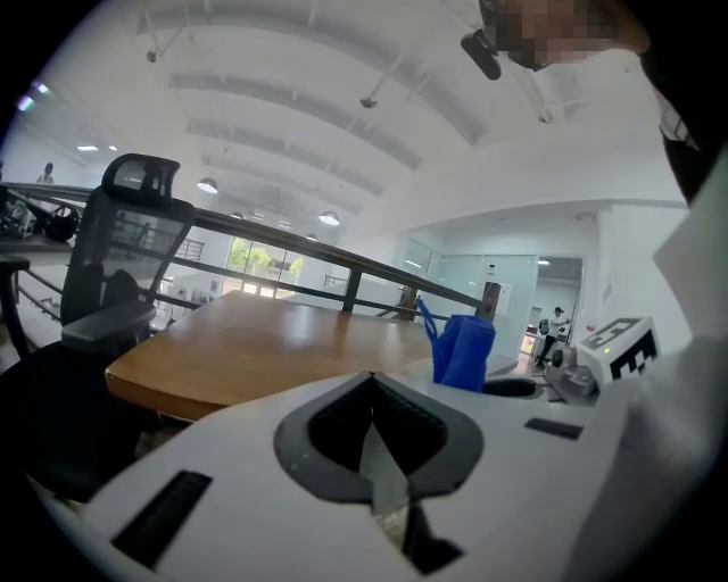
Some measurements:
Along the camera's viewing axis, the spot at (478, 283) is 3.5 m out.
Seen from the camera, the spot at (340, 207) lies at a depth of 4.9 m.
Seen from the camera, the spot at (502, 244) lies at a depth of 3.0 m.
